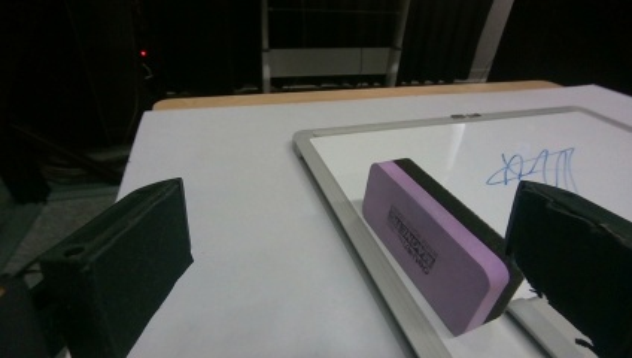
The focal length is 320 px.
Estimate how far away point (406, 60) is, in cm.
215.1
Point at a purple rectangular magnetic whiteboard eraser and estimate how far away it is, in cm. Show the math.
Location: (446, 248)
Edges: (383, 162), (498, 314)
Apparent span = √((498 - 383)² + (314 - 162)²) = 191 px
Physical span ≈ 11.1 cm
Depth = focal length · physical span / apparent span = 320 · 11.1 / 191 = 18.6 cm
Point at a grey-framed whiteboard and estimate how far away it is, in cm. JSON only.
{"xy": [561, 146], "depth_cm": 37.6}
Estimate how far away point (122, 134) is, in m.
1.394
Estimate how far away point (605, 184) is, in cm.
31.5
